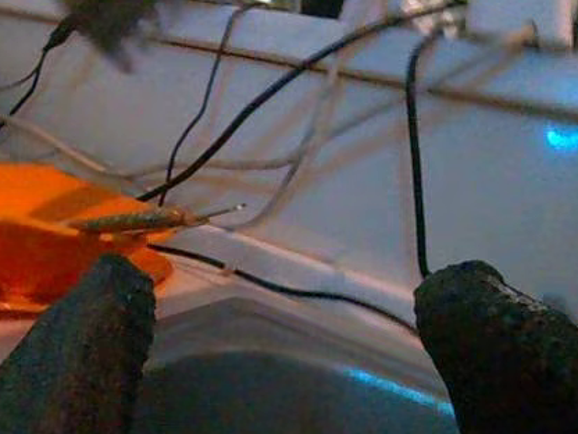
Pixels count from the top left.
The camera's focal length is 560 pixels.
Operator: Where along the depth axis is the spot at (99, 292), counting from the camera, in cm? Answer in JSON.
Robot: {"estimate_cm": 7.9}
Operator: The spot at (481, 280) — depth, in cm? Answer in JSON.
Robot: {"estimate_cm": 9.0}
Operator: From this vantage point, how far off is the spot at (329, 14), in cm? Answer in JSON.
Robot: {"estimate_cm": 52.8}
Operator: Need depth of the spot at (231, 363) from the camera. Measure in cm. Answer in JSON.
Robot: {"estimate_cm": 36.2}
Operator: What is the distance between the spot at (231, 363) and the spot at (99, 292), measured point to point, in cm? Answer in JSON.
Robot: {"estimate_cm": 29.6}
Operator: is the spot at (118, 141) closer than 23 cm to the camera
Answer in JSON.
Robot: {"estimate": false}
